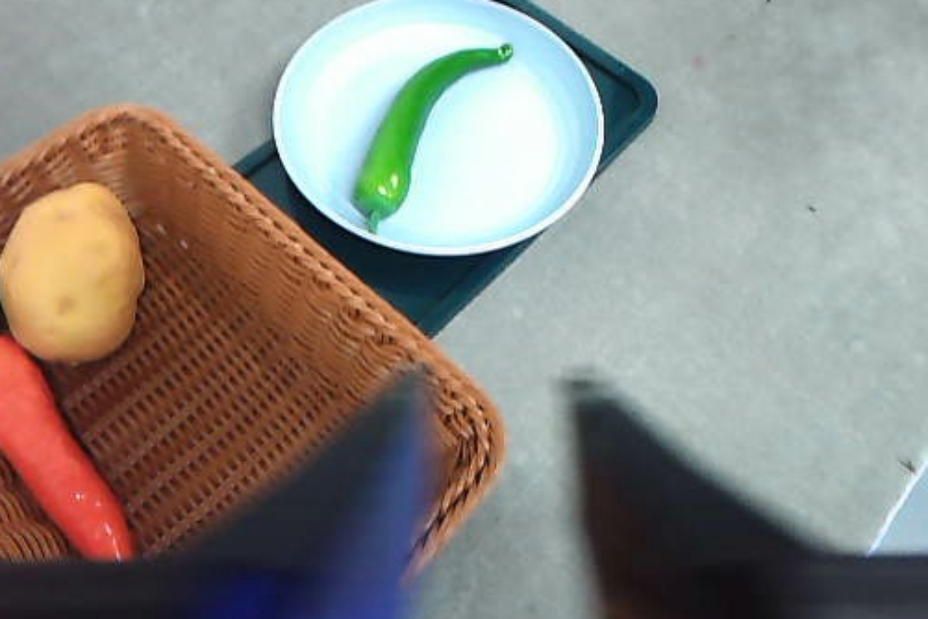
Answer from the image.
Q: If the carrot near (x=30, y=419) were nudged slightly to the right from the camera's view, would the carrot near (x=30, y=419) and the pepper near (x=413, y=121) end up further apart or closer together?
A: closer together
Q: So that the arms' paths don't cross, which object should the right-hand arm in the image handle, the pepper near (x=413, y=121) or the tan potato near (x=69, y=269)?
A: the pepper
